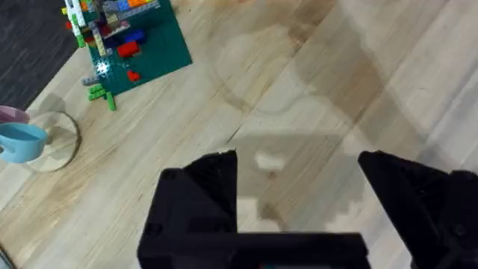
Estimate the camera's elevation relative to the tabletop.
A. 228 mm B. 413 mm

B

